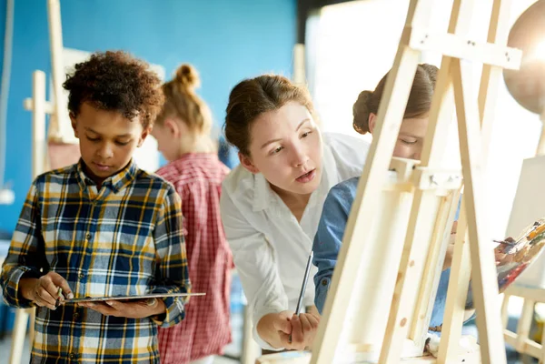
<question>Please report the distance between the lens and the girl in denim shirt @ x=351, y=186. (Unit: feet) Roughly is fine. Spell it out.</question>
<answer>five feet</answer>
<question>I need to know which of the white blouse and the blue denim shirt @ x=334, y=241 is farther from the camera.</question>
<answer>the white blouse</answer>
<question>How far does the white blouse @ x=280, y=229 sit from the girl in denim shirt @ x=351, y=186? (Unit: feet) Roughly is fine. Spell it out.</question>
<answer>one foot</answer>
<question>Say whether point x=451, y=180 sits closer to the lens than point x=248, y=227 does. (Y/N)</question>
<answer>Y</answer>
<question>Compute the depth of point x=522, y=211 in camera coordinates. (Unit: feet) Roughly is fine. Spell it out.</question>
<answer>six feet</answer>
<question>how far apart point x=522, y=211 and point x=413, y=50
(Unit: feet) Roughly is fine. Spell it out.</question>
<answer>two feet</answer>
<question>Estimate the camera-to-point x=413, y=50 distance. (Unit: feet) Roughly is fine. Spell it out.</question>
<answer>five feet</answer>
